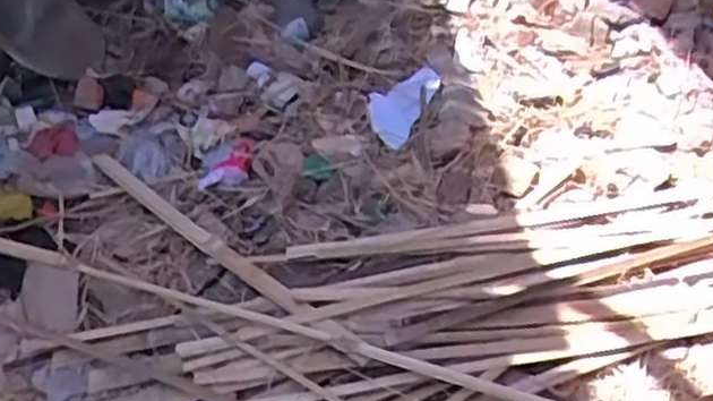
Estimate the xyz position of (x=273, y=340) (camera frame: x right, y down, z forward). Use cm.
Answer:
(-8.8, 14.8, 87.4)

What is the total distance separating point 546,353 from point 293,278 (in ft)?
0.970

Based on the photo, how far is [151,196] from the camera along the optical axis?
1.093m

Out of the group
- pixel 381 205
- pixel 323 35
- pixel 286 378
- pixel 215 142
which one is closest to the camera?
pixel 286 378

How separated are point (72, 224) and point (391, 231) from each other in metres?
0.421

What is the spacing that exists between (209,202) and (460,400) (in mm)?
441

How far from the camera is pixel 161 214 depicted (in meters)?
1.072

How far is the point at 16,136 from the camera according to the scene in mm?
1249

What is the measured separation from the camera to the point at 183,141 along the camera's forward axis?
1.204 meters

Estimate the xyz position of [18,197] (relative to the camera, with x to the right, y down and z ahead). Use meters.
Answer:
(-0.446, -0.003, 1.110)

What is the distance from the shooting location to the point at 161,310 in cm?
99.2

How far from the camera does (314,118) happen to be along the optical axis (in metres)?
1.243

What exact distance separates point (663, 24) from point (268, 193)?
76.0 cm

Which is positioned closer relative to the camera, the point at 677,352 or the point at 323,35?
the point at 677,352

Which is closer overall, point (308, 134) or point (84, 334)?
point (84, 334)

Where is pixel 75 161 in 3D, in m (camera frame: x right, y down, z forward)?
(-0.390, -0.054, 1.166)

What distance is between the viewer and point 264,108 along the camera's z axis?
126.3 centimetres

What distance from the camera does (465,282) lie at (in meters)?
0.921

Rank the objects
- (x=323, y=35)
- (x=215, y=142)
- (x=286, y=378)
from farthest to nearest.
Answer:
(x=323, y=35), (x=215, y=142), (x=286, y=378)

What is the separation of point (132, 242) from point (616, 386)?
0.613m

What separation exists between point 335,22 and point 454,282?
0.678 meters

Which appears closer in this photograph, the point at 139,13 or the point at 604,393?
the point at 604,393

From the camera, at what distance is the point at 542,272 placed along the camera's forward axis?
93.9 centimetres
